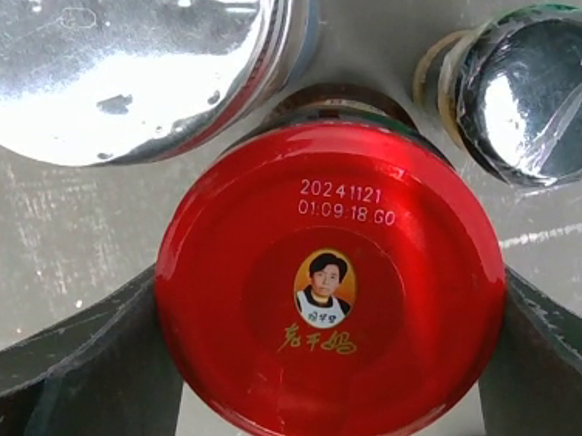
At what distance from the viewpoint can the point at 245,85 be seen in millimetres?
91

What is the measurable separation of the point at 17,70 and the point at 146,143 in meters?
0.021

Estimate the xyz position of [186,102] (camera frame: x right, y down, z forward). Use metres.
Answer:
(-0.015, -0.017, 0.090)

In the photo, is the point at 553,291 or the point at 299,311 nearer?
the point at 299,311

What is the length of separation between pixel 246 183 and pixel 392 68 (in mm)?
144

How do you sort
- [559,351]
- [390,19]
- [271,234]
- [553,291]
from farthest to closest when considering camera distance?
[553,291], [390,19], [271,234], [559,351]

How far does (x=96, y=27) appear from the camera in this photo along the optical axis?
8.8 cm

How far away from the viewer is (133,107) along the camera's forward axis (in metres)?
0.091

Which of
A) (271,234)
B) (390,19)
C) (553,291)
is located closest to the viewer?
(271,234)

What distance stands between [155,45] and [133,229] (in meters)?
0.178

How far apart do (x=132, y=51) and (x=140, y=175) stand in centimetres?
16.7

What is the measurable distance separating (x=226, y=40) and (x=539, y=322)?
6.6 cm

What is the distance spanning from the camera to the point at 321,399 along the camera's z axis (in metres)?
0.110

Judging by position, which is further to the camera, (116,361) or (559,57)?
(559,57)

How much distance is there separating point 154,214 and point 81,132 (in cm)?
16.4

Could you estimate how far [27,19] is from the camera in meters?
0.088

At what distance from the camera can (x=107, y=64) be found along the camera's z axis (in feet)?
0.292

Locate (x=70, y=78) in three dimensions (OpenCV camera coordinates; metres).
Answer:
(-0.032, -0.020, 0.090)

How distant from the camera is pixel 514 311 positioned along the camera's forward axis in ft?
0.339

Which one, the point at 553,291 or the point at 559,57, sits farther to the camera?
the point at 553,291

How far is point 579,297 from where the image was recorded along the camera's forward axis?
9.74 inches

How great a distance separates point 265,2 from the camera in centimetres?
8.6

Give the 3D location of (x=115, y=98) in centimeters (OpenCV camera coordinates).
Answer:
(-2.6, -1.8, 9.1)
